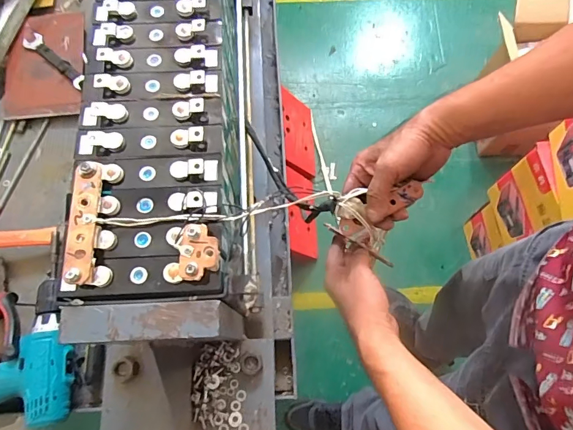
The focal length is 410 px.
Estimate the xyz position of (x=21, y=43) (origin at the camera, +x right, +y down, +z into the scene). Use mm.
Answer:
(-469, -304, 729)

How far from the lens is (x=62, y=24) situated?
2.460 feet

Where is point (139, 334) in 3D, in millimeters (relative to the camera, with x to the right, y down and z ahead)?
(-116, 94, 326)

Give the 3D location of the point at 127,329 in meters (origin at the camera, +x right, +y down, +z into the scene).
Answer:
(-0.126, 0.091, 0.326)

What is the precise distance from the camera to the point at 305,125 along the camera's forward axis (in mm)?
1436

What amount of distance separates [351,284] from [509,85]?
0.259 metres

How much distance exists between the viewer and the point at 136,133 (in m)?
0.382

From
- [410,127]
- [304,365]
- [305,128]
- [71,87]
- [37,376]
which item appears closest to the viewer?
[410,127]

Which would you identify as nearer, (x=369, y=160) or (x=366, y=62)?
(x=369, y=160)

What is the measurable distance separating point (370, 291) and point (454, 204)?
3.757ft

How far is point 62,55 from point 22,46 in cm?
7.1

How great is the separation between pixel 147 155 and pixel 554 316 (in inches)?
14.56

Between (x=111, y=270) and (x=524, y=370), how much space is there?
364mm

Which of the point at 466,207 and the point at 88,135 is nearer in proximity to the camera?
the point at 88,135

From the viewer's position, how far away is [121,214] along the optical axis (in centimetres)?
35.6

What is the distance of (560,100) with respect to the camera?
0.366 metres

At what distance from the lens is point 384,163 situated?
438mm

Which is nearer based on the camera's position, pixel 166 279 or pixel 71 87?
pixel 166 279

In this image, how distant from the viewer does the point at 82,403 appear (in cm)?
58.6

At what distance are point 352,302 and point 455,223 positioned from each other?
1.143 meters

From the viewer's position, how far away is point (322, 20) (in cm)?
165.0

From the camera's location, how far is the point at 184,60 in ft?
1.323

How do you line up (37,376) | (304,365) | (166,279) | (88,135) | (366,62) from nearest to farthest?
(166,279) < (88,135) < (37,376) < (304,365) < (366,62)
